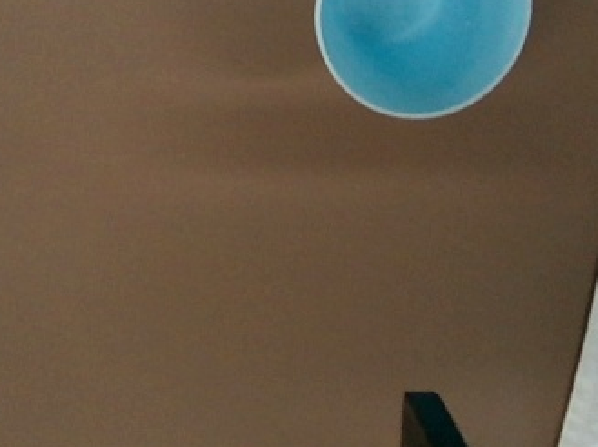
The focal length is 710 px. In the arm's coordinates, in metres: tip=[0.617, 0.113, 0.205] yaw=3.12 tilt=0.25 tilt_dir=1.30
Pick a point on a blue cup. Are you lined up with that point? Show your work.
Blue cup: pixel (422, 4)
Where the gripper would land: (244, 149)
Gap right in the image ≈ 0.084 m
Gap up in the image ≈ 0.073 m
Image right, in the arm's axes = (cos(yaw), sin(yaw)) = (cos(3.12), sin(3.12)) = (-1.000, 0.022)
Image up, in the arm's axes = (-sin(yaw), cos(yaw)) = (-0.022, -1.000)
Move = gap right × image right + gap up × image up = 0.084 × (-1.000, 0.022) + 0.073 × (-0.022, -1.000) = (-0.086, -0.071) m
Target = tip + move = (0.617, 0.113) + (-0.086, -0.071) = (0.531, 0.042) m
Distance to move = √((-0.086)² + (-0.071)²) = 0.112 m
Lined up (within 0.02 m)? 0.112 ≥ 0.02, so no
